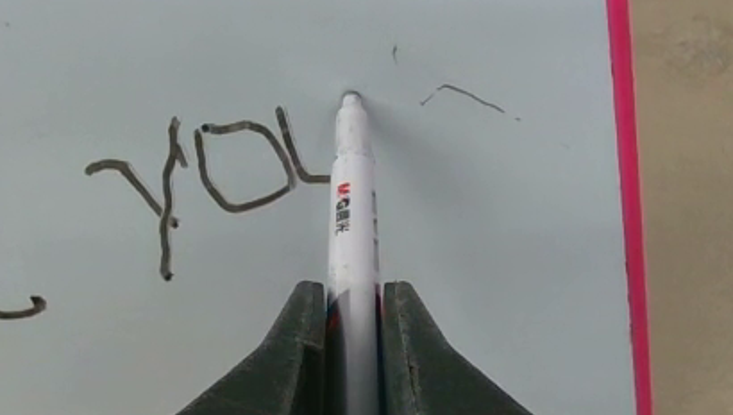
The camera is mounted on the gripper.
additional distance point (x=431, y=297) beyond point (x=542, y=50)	1.2 in
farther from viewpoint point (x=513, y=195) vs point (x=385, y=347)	point (x=513, y=195)
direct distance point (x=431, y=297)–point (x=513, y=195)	1.5 in
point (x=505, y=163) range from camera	8.4 in
